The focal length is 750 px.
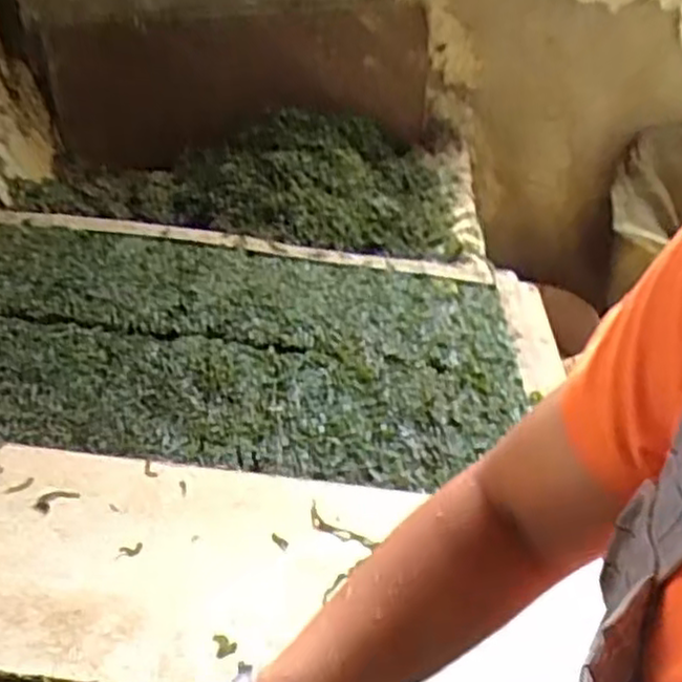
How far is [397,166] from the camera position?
4.871 feet

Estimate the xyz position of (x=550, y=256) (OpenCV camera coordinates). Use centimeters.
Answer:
(49.6, -19.9, 182.4)

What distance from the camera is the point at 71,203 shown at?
1292mm

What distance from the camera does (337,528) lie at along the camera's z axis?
2.190 feet

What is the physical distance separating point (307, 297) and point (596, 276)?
44.31 inches

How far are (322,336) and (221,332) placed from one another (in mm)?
121

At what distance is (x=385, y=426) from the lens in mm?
790

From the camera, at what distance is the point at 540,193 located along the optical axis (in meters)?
1.732

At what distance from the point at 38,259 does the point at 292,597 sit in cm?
57.3

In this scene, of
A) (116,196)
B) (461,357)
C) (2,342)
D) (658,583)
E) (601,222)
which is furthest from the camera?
(601,222)

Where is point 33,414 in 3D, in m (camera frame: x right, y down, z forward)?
(-0.310, 0.074, 0.739)

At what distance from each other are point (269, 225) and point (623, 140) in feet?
2.931

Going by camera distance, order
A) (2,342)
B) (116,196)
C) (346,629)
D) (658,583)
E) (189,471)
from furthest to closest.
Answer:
(116,196) → (2,342) → (189,471) → (346,629) → (658,583)

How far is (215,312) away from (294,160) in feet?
1.675

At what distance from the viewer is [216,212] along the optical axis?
1.277 m

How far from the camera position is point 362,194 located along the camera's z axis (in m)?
1.328

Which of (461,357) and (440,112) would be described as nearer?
(461,357)

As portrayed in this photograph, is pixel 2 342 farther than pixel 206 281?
No

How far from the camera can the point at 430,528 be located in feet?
1.292

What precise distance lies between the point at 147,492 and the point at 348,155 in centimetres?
87.0

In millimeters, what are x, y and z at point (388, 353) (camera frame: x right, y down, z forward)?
(56, 15, 895)

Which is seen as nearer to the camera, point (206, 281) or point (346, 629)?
point (346, 629)

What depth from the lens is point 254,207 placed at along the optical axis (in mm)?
1244
